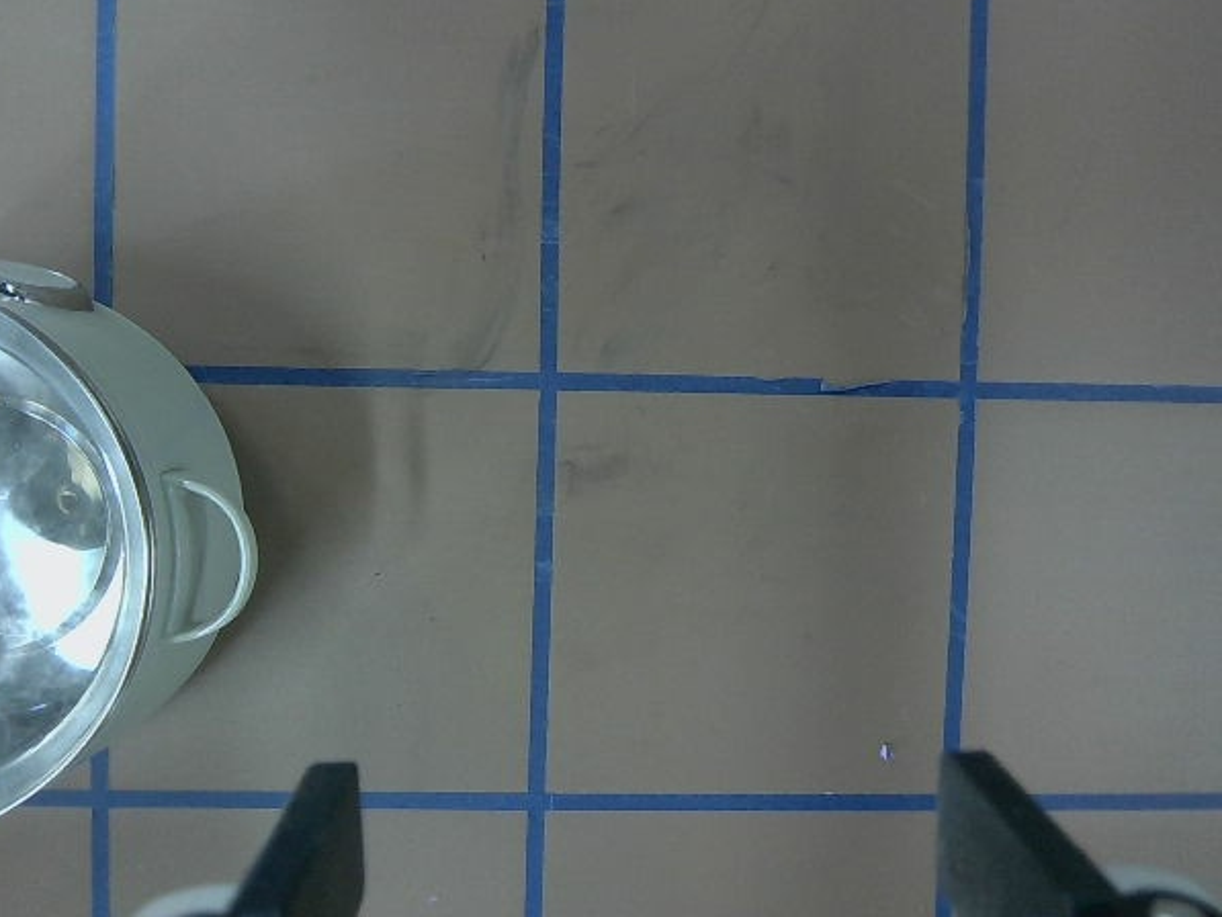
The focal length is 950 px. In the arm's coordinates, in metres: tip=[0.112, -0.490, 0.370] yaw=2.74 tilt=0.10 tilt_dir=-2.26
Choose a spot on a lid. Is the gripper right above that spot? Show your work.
Lid: at (27, 512)
Where the gripper would land: (577, 532)
Error right in the picture ≈ -0.274 m
Error up in the picture ≈ 0.021 m
Picture right, in the arm's axes = (cos(yaw), sin(yaw)) = (cos(2.74), sin(2.74)) = (-0.920, 0.391)
Picture up, in the arm's axes = (-sin(yaw), cos(yaw)) = (-0.391, -0.920)
Move = error right · picture right + error up · picture up = -0.274 · (-0.920, 0.391) + 0.021 · (-0.391, -0.920) = (0.244, -0.126) m
Target = tip + move = (0.112, -0.490) + (0.244, -0.126) = (0.356, -0.616) m
Length of the move = √(0.244² + (-0.126)²) = 0.275 m
Lined up (within 0.02 m)? 0.275 ≥ 0.02, so no
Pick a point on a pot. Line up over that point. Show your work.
Pot: at (86, 549)
Where the gripper would land: (577, 532)
Error right in the picture ≈ -0.246 m
Error up in the picture ≈ 0.002 m
Picture right, in the arm's axes = (cos(yaw), sin(yaw)) = (cos(2.74), sin(2.74)) = (-0.920, 0.391)
Picture up, in the arm's axes = (-sin(yaw), cos(yaw)) = (-0.391, -0.920)
Move = error right · picture right + error up · picture up = -0.246 · (-0.920, 0.391) + 0.002 · (-0.391, -0.920) = (0.226, -0.098) m
Target = tip + move = (0.112, -0.490) + (0.226, -0.098) = (0.338, -0.588) m
Length of the move = √(0.226² + (-0.098)²) = 0.246 m
Lined up already (within 0.02 m)? 0.246 ≥ 0.02, so no
